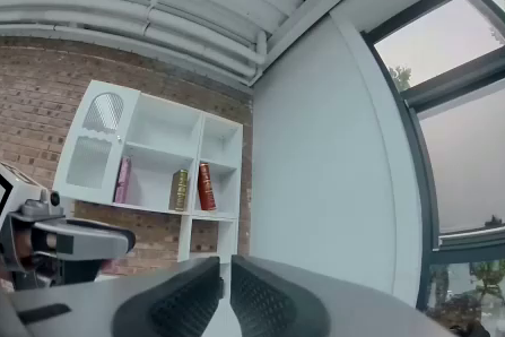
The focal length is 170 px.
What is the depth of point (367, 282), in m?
0.556
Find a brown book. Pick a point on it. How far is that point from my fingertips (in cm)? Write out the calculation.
Where the fingertips would meet: pixel (218, 256), depth ≈ 10.7 cm
Brown book: pixel (179, 188), depth ≈ 87.6 cm
Forward = object depth - fingertip depth = 87.6 - 10.7 = 76.9 cm
Right of the fingertips ≈ -25.4 cm
Down from the fingertips ≈ 1.2 cm
Total distance = √(forward² + right² + down²) = √(76.9² + (-25.4)² + 1.2²) = 81.0 cm
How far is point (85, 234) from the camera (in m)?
0.127
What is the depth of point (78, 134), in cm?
67.0
